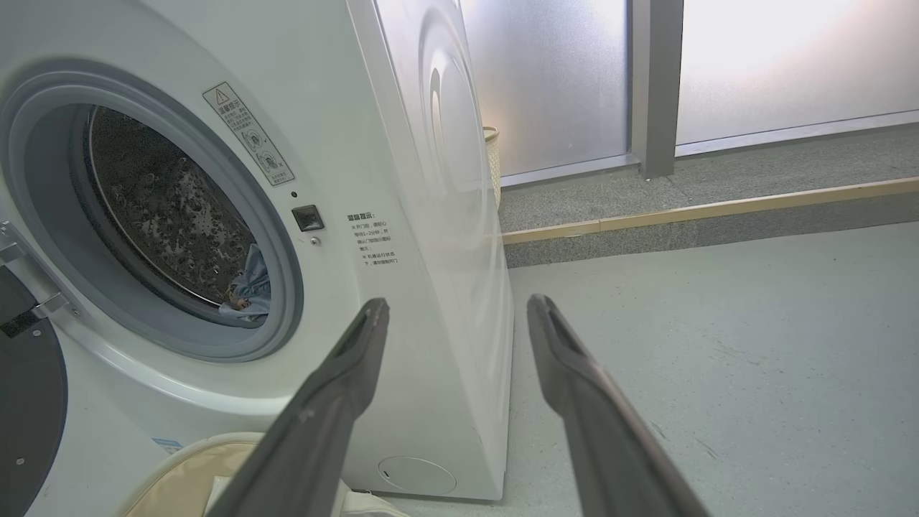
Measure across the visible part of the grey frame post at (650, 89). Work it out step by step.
Physical size ≈ 12.1 cm
Edges: (632, 89), (678, 89)
Size in pixels = 678 - 632 = 46 px
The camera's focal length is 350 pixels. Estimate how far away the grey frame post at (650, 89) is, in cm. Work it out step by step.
Distance = focal length · physical size / size in pixels = 350 · 12.1 / 46 = 92.1 cm
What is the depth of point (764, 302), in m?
0.709
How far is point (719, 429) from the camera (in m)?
0.525
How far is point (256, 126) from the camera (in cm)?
27.1
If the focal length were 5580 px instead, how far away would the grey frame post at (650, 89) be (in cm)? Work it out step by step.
Distance = focal length · physical size / size in pixels = 5580 · 12.1 / 46 = 1467.8 cm
